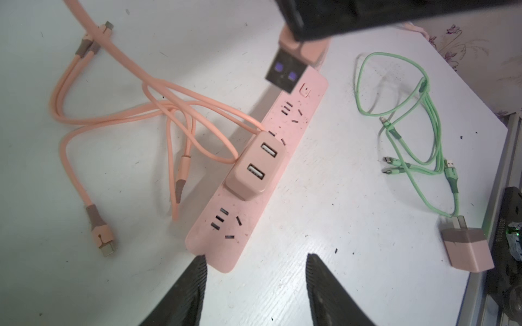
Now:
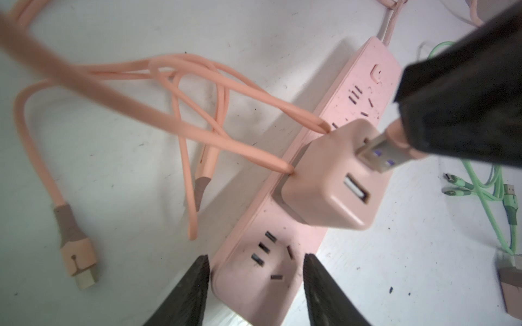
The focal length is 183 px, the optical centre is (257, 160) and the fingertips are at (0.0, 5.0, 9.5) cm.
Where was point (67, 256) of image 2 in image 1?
[95, 235]
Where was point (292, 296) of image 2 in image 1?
[241, 248]
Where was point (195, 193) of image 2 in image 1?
[176, 191]
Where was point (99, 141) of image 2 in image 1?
[110, 163]
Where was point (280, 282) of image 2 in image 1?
[232, 240]
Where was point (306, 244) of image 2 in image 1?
[250, 214]
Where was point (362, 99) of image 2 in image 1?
[293, 110]
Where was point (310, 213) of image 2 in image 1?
[242, 192]
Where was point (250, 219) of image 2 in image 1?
[209, 200]
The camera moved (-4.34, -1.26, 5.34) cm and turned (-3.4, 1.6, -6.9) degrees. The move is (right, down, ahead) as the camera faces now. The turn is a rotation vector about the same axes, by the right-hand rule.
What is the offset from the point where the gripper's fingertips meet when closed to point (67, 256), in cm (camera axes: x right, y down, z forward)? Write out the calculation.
Match in image 1: (95, 235)
Lens distortion: small
Corrected for the turn = (95, 235) rotated by (3.4, -1.6, 6.9) degrees = (82, 204)
Parallax in y = 204 − 256 = -52 px
Pixels from centre = 204 − 160 = 44 px
Depth = (focal length × move down − pixels from centre × move ahead) / parallax = (183 × (-1.26) − 44 × 5.34) / (-52) = (-230.58 − 234.96) / (-52) = -465.54 / (-52) = 9.0 cm
Right of the camera ≈ -9.3 cm
Down from the camera ≈ 4.4 cm
From the fingertips = (right, down, depth) − fingertips = (-9.3, 4.4, 9.0) − (0.0, 5.0, 9.5) = (-9.3, -0.6, -0.5) cm
Between the fingers? no
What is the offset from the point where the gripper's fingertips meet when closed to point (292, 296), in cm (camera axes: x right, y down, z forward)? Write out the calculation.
Match in image 1: (241, 248)
Lens distortion: small
Corrected for the turn = (241, 248) rotated by (3.4, -1.6, 6.9) degrees = (227, 233)
Parallax in x = 227 − 292 = -65 px
Pixels from centre = 227 − 257 = -30 px
Depth = (focal length × move right − pixels from centre × move ahead) / parallax = (183 × (-4.34) − (-30) × 5.34) / (-65) = (-794.22 − (-160.2)) / (-65) = -634.02 / (-65) = 9.8 cm
Right of the camera ≈ 1.9 cm
Down from the camera ≈ 6.8 cm
From the fingertips = (right, down, depth) − fingertips = (1.9, 6.8, 9.8) − (0.0, 5.0, 9.5) = (1.9, 1.8, 0.3) cm
Between the fingers? maybe
